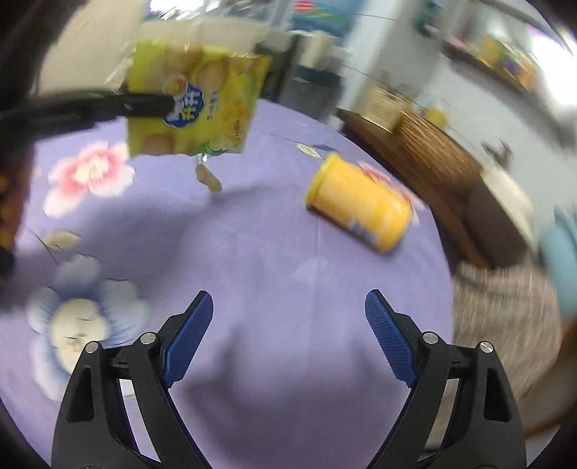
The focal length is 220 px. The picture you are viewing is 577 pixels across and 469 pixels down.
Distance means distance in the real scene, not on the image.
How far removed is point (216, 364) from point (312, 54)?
926 millimetres

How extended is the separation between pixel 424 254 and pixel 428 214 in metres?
0.105

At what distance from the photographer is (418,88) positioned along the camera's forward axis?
2.543 ft

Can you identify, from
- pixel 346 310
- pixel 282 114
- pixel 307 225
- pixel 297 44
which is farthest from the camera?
pixel 297 44

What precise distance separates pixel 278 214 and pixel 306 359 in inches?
6.01

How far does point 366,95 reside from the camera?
76.2 cm

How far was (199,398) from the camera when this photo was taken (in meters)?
0.112

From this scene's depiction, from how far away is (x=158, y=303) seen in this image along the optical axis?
0.147 meters

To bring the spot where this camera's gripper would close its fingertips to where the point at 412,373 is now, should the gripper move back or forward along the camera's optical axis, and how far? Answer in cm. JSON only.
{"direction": "back", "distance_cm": 7.1}

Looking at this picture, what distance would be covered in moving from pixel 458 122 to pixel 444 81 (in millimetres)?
233

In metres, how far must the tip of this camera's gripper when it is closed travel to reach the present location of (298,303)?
0.060

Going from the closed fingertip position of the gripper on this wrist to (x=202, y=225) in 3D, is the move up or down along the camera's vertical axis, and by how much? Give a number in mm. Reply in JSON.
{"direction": "up", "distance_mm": 45}

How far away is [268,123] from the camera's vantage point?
393mm

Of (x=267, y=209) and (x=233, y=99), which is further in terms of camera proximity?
(x=267, y=209)

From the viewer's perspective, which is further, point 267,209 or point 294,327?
point 267,209

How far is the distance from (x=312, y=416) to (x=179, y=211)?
0.731ft

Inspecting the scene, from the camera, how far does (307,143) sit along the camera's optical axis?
376mm

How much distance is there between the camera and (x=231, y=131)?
0.609 ft

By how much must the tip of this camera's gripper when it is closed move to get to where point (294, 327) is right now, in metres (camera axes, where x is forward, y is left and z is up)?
(0.039, -0.003, -0.039)

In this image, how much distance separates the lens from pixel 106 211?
0.583 feet

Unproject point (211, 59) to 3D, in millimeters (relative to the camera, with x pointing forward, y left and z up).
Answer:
(126, 61, 137)

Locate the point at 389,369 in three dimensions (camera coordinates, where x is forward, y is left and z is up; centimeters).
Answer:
(15.5, -8.9, -12.0)

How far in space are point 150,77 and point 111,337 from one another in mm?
191

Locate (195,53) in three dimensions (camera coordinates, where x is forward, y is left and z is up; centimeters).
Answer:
(11.3, 6.9, 13.5)

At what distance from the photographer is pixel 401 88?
29.98 inches

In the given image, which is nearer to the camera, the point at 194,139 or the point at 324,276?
the point at 194,139

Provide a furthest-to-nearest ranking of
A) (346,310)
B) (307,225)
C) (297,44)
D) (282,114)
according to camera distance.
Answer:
(297,44) → (282,114) → (307,225) → (346,310)
